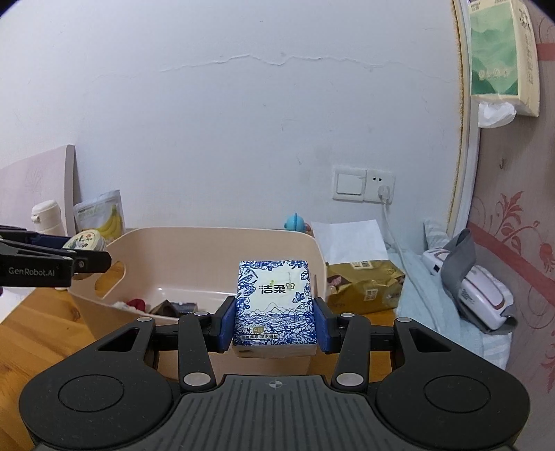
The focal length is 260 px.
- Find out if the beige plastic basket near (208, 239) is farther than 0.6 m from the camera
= no
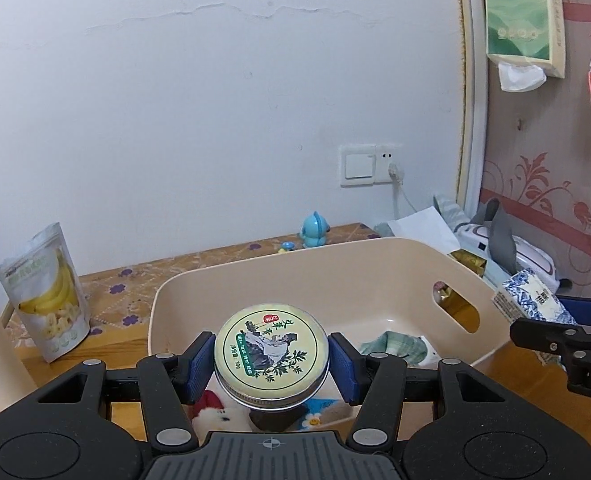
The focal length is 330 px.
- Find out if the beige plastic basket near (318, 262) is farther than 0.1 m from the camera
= yes
